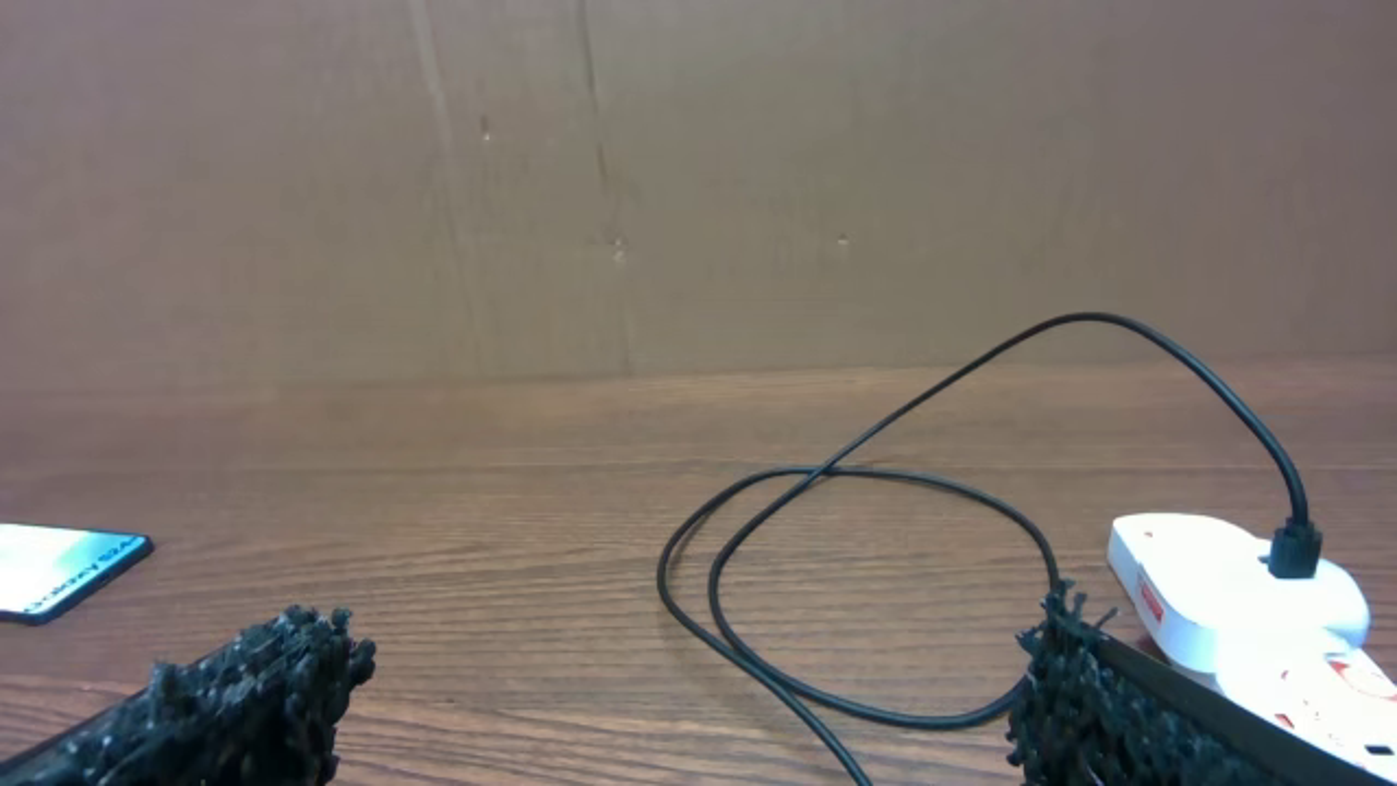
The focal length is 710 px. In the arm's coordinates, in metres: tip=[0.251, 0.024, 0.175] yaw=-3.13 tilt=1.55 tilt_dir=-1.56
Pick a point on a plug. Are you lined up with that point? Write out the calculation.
Plug: pixel (1299, 549)
Spot straight below the gripper: below the image
Offset right in the image: about 0.219 m
Offset up in the image: about 0.143 m
Image right, in the arm's axes = (cos(yaw), sin(yaw)) = (cos(-3.13), sin(-3.13)) = (-1.000, -0.012)
Image up, in the arm's axes = (-sin(yaw), cos(yaw)) = (0.012, -1.000)
Move = offset right * image right + offset up * image up = 0.219 * (-1.000, -0.012) + 0.143 * (0.012, -1.000) = (-0.217, -0.146) m
New position = tip + move = (0.251, 0.024) + (-0.217, -0.146) = (0.034, -0.122) m
Length of the move = sqrt((-0.217)^2 + (-0.146)^2) = 0.262 m
Lined up (within 0.02 m)? 0.262 >= 0.02, so no
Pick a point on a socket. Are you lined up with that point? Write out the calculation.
Socket: pixel (1223, 573)
Spot straight below the gripper: below the image
Offset right in the image: about 0.202 m
Offset up in the image: about 0.154 m
Image right, in the arm's axes = (cos(yaw), sin(yaw)) = (cos(-3.13), sin(-3.13)) = (-1.000, -0.012)
Image up, in the arm's axes = (-sin(yaw), cos(yaw)) = (0.012, -1.000)
Move = offset right * image right + offset up * image up = 0.202 * (-1.000, -0.012) + 0.154 * (0.012, -1.000) = (-0.200, -0.156) m
New position = tip + move = (0.251, 0.024) + (-0.200, -0.156) = (0.051, -0.132) m
Length of the move = sqrt((-0.200)^2 + (-0.156)^2) = 0.254 m
Lined up (within 0.02 m)? 0.254 >= 0.02, so no
